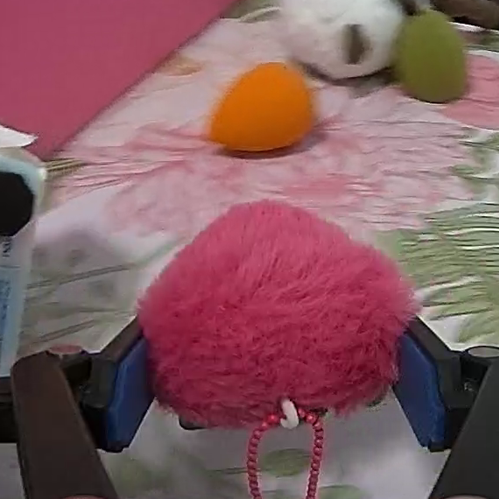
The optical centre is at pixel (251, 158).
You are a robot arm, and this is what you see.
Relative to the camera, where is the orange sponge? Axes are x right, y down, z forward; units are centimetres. (-0.3, -2.9, 29.1)
